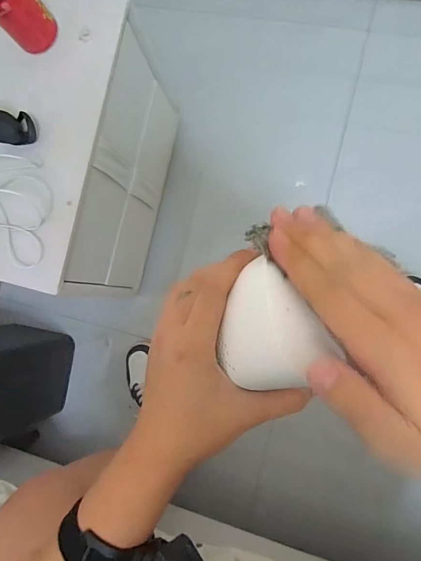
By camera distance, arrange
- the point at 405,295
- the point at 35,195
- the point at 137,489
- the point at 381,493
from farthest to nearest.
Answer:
1. the point at 381,493
2. the point at 35,195
3. the point at 137,489
4. the point at 405,295

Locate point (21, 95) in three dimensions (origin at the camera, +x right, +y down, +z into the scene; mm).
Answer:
(-284, -279, 538)

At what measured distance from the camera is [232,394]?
0.879ft

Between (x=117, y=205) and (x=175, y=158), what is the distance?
0.880 feet

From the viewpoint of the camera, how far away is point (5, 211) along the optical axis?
53.2cm

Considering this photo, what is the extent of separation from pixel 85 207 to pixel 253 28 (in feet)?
2.06

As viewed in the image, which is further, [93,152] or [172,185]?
[172,185]

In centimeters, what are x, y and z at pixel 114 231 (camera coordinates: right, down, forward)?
(-17.9, -9.1, 67.2)

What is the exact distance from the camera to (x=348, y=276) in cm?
21.7

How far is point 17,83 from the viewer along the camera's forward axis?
21.25 inches

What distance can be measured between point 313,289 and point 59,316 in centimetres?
77.6

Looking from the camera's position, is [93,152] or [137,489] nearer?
[137,489]

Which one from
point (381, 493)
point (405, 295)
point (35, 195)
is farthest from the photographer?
point (381, 493)

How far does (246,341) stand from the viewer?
0.25 metres

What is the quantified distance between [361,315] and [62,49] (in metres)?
0.57

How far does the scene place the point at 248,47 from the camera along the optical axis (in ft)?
2.77

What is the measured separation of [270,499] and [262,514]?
36mm

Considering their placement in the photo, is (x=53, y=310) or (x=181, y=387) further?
(x=53, y=310)

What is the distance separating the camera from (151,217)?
0.83 meters

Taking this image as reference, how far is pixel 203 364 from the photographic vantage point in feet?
0.85

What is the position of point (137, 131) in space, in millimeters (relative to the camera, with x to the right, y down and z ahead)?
(-135, -274, 666)

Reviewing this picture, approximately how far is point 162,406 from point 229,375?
0.05m

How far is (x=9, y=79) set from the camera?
21.31 inches
